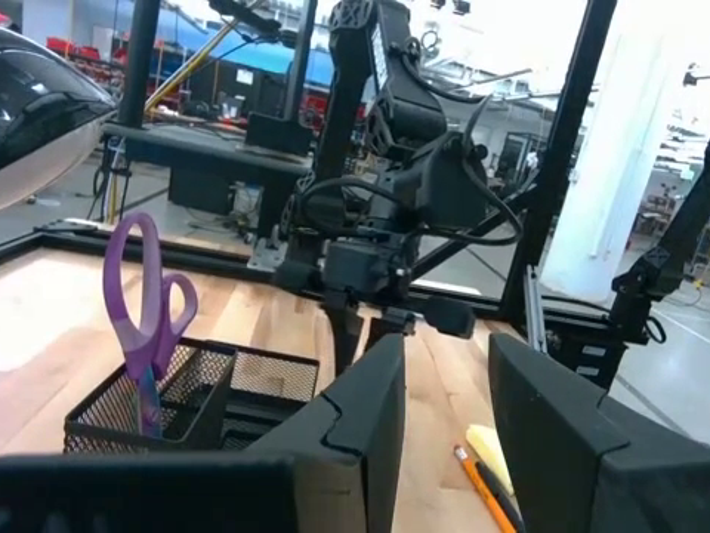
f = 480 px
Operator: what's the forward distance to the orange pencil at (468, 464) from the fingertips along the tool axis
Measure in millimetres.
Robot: Approx. 188 millimetres
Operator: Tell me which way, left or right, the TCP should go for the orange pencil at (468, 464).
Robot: Right
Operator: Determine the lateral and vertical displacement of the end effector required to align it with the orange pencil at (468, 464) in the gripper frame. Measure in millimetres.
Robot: Right by 36 millimetres / down by 200 millimetres
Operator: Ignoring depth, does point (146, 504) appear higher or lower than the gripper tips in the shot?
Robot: Lower
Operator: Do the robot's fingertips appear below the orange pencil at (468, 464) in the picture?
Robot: No
